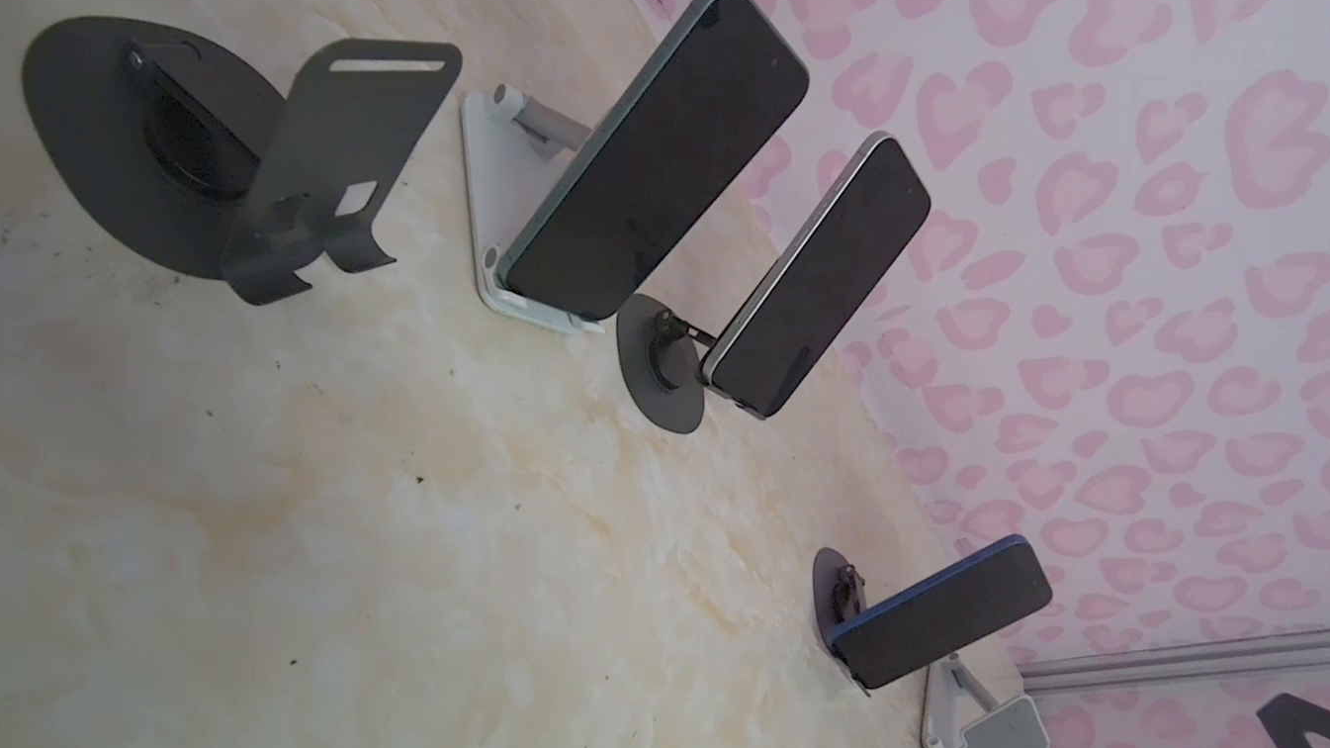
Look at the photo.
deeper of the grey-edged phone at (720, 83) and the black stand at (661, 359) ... black stand
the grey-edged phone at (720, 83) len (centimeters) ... 14.5
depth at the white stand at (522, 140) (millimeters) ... 344
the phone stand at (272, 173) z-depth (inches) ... 7.1
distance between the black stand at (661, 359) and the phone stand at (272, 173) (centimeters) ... 23.9
